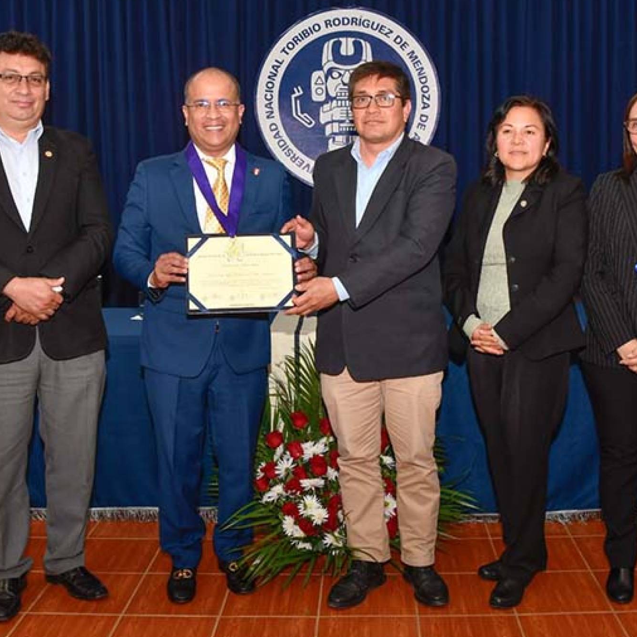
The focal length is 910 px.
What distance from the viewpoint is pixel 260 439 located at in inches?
135

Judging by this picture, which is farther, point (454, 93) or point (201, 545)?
point (454, 93)

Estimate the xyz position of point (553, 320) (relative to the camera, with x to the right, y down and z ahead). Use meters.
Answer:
(0.71, 0.01, 2.74)

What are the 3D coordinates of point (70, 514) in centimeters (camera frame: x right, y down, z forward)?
(-80, 63, 293)

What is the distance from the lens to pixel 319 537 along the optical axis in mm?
3123

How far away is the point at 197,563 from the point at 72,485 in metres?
0.49

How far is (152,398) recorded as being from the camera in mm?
2872

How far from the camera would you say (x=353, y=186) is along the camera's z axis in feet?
9.03

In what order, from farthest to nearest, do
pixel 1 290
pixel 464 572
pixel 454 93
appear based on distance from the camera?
pixel 454 93, pixel 464 572, pixel 1 290

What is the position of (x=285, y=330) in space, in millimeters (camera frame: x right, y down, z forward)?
(-129, 46, 3562)

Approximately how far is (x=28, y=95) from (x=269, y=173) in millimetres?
735

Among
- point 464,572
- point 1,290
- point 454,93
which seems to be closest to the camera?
point 1,290

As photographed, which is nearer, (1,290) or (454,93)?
(1,290)

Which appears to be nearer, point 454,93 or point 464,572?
point 464,572

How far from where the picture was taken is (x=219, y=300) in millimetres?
2618

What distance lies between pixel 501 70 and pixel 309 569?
8.93 feet

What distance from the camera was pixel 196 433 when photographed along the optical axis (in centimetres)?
289

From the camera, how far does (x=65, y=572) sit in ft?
9.78

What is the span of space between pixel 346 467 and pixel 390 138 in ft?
3.41

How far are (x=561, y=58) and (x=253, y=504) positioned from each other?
2722 millimetres

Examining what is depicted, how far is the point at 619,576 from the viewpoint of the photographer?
288 cm

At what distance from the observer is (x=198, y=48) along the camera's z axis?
454 centimetres

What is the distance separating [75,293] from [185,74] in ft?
7.14
